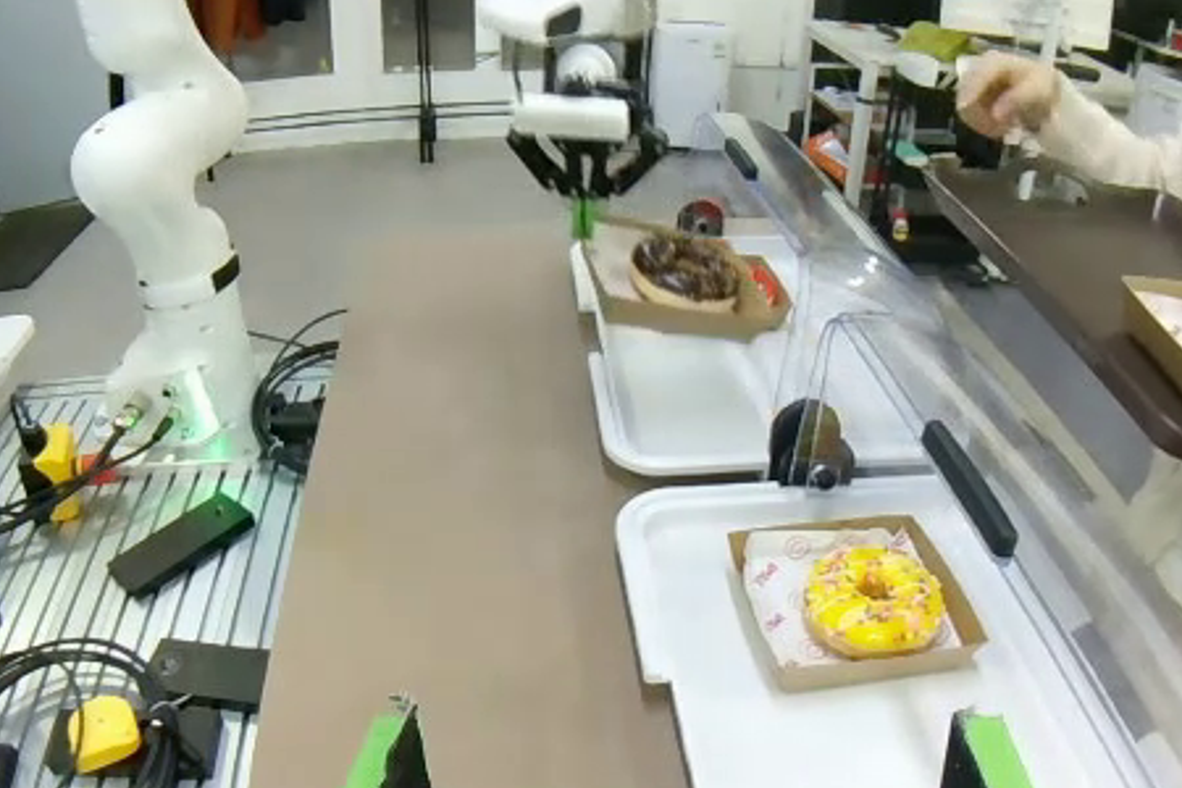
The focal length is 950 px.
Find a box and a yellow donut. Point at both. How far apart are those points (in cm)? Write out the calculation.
Box: pixel (836, 673), depth ≈ 57.4 cm
Yellow donut: pixel (870, 600), depth ≈ 60.3 cm
Offset in the image plane ≈ 5.0 cm
Depth offset = 60.3 − 57.4 = 2.9 cm
Distance = √(offset in the image plane² + depth offset²) = √(5.0² + 2.9²) = 5.8 cm
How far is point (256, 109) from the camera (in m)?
3.810
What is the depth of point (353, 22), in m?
3.637
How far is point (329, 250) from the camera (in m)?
3.048
